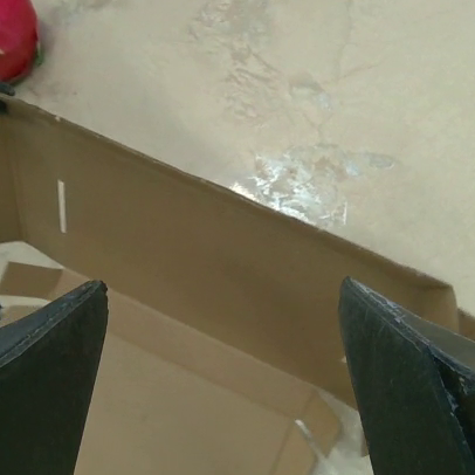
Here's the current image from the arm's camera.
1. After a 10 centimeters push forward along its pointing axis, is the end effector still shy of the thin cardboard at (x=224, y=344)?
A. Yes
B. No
B
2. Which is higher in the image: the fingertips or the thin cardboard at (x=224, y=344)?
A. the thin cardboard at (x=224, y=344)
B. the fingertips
B
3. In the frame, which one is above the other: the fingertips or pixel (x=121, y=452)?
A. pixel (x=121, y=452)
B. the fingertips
B
